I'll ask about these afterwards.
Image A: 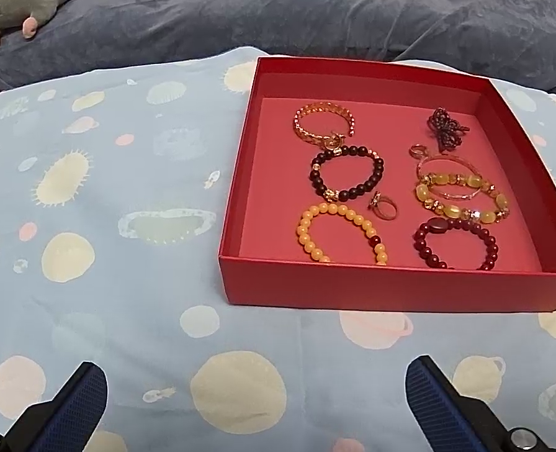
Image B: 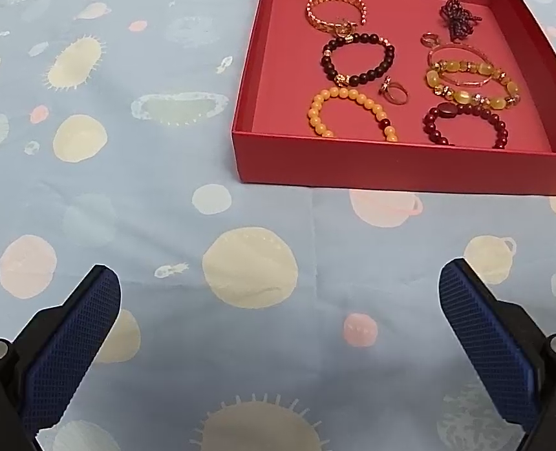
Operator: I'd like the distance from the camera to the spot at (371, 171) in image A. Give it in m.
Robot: roughly 0.309 m
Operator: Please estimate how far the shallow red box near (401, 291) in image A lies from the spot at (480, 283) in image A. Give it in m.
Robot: roughly 0.048 m
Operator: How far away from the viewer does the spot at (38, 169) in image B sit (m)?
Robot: roughly 0.258 m
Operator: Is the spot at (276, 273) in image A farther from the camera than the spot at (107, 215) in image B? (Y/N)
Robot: N
